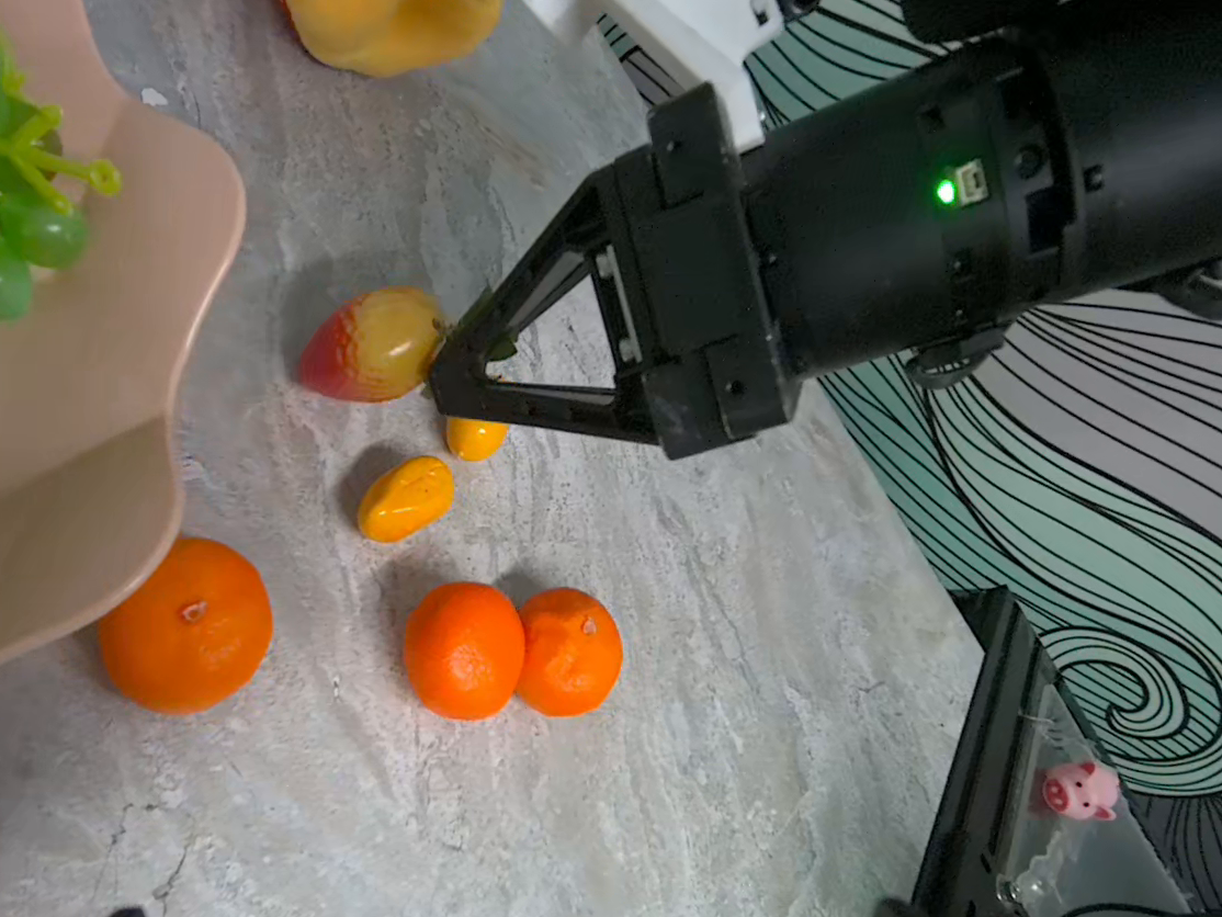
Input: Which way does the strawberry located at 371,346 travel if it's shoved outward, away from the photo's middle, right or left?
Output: left
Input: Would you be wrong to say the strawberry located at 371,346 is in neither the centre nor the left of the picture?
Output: yes
